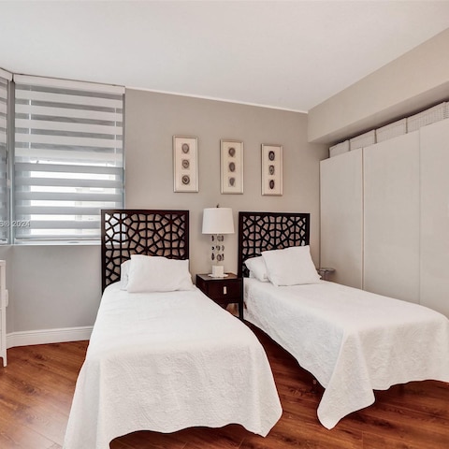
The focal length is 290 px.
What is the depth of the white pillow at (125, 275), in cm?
282.2
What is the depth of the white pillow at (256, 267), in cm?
318.2
